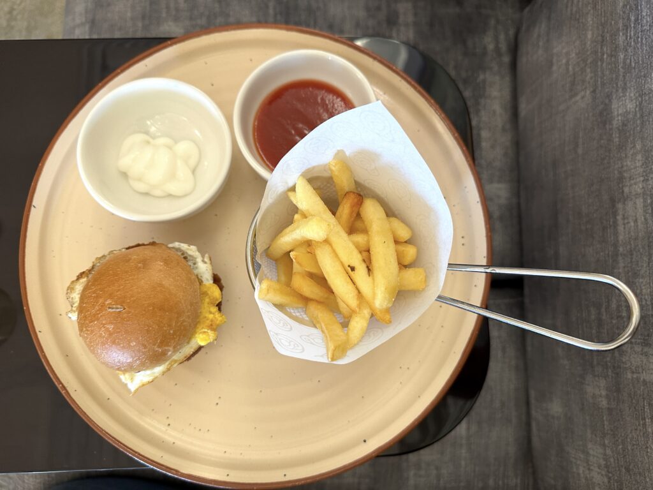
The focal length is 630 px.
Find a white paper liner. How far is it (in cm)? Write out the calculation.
Location: (376, 180)
Edge pixels: (323, 360), (384, 107)
Apparent span = √((384 - 323)² + (360 - 107)²) = 260 px
Actual span ≈ 14.4 cm
Depth = focal length × actual span / apparent span = 630 × 14.4 / 260 = 34.9 cm
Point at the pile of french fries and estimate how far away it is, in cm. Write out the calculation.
Location: (341, 261)
Edge pixels: (335, 159), (345, 353)
Apparent span = √((345 - 335)² + (353 - 159)²) = 194 px
Actual span ≈ 10.2 cm
Depth = focal length × actual span / apparent span = 630 × 10.2 / 194 = 33.1 cm
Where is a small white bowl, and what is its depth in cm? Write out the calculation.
Location: (153, 121)
Edge pixels: (77, 166), (228, 127)
Apparent span = √((228 - 77)² + (166 - 127)²) = 156 px
Actual span ≈ 9.7 cm
Depth = focal length × actual span / apparent span = 630 × 9.7 / 156 = 39.2 cm
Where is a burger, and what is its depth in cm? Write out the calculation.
Location: (146, 309)
Edge pixels: (79, 331), (220, 282)
Apparent span = √((220 - 79)² + (331 - 282)²) = 149 px
Actual span ≈ 8.4 cm
Depth = focal length × actual span / apparent span = 630 × 8.4 / 149 = 35.5 cm
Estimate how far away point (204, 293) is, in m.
0.386
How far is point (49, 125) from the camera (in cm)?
44.5
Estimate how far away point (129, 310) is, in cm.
34.1
